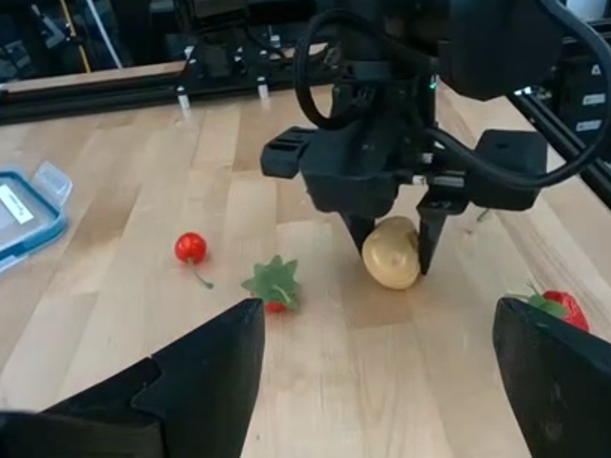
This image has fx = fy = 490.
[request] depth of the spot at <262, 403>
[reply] 291 mm.
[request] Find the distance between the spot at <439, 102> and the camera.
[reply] 592 mm.
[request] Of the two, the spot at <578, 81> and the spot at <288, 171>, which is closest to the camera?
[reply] The spot at <288, 171>.
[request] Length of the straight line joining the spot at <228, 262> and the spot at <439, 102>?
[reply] 350 mm.
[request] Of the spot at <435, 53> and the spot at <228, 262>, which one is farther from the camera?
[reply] The spot at <228, 262>.
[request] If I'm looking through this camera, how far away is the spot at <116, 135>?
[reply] 625 mm.
